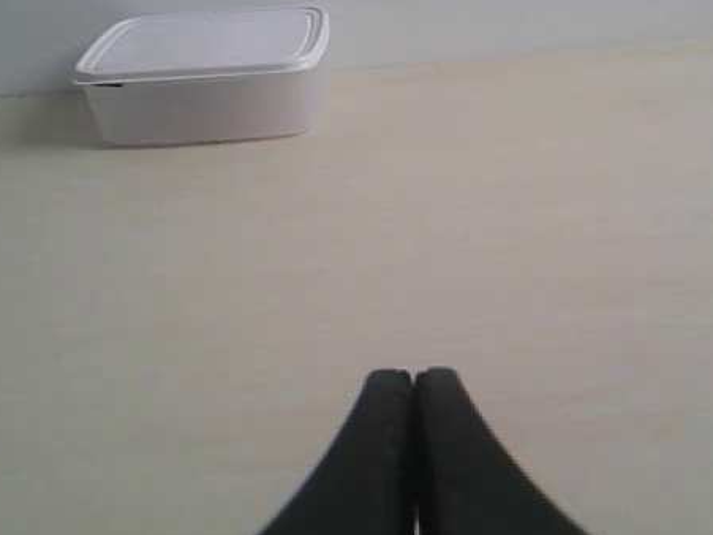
(1) Camera-to-white container seen at column 203, row 75 range (centimeters)? No need to be exact. Say it as you would aloud.
Solution: fifty-eight centimetres
(2) Camera-to-pixel column 569, row 399 range (centimeters)? No need to be exact. Say it as you would aloud.
Solution: thirty-six centimetres
(3) Camera-to-bare table seen at column 612, row 257 range (centimeters)? No need to be exact. Say it as you would aloud.
Solution: forty-four centimetres
